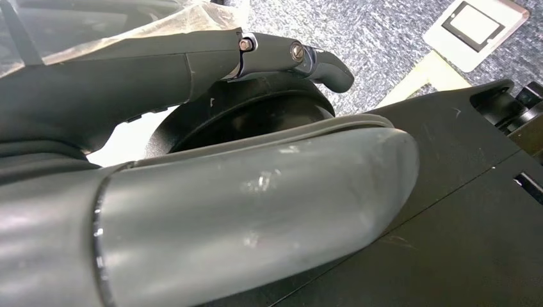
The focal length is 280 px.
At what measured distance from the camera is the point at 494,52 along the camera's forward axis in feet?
1.544

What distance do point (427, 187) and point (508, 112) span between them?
119mm

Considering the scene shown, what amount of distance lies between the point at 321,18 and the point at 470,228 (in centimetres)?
70.1

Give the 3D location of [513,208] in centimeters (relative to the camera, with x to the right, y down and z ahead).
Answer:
(8.9, 1.9, 10.1)

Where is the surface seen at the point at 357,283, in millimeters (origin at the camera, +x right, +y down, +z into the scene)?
(24, 35, 77)

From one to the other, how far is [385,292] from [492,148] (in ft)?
0.280

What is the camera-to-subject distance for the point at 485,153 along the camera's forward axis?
11.5 centimetres

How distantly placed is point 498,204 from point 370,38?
597 mm

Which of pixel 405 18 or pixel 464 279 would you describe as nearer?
pixel 464 279

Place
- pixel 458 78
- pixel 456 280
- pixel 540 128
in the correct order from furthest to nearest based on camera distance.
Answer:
pixel 458 78 > pixel 540 128 > pixel 456 280

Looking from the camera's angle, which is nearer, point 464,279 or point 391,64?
point 464,279

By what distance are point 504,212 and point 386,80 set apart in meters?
0.555

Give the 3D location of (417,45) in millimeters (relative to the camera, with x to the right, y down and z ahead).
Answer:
(291, -220, 550)

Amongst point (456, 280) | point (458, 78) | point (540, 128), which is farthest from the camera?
point (458, 78)

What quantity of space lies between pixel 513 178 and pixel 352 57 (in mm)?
591

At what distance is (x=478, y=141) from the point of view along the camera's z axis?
0.118m

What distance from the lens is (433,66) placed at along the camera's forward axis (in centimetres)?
53.5

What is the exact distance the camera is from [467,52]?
19.51 inches

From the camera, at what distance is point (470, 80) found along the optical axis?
496mm

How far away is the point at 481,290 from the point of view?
0.082 m

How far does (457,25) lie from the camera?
501mm

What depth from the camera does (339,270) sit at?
0.077m
